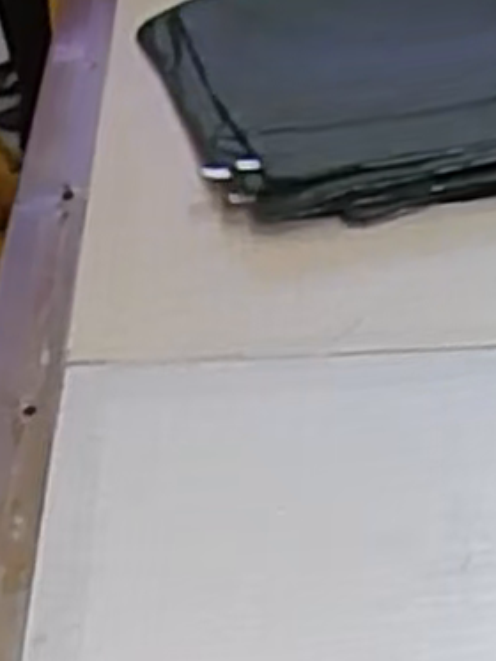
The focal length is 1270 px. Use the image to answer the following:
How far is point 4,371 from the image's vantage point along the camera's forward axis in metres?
0.683

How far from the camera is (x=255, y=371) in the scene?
0.686 m

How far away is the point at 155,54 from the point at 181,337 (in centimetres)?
35.1

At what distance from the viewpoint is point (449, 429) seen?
0.640 m

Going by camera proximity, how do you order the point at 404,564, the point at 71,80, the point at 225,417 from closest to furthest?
the point at 404,564, the point at 225,417, the point at 71,80

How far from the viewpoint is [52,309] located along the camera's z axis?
2.393ft

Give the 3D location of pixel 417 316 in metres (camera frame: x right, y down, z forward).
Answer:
(0.094, -0.007, 0.709)

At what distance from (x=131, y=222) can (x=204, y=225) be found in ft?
0.149

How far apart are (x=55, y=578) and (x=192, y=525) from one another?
0.232ft

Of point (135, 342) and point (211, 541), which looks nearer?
point (211, 541)

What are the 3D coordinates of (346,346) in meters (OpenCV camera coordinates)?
(0.054, 0.009, 0.696)

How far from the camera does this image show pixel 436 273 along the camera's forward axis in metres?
0.743

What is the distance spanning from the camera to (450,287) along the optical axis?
2.391ft

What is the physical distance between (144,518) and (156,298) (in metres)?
0.166

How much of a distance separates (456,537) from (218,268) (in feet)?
0.801

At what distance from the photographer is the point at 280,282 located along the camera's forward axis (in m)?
0.741

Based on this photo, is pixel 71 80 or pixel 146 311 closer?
pixel 146 311

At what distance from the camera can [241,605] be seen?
0.566m

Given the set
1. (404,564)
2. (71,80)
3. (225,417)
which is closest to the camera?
(404,564)

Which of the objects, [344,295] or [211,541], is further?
[344,295]

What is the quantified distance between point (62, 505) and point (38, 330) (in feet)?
0.436

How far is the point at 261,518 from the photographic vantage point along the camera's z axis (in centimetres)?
60.7

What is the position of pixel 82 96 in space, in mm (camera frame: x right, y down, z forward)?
(-123, -173, 963)
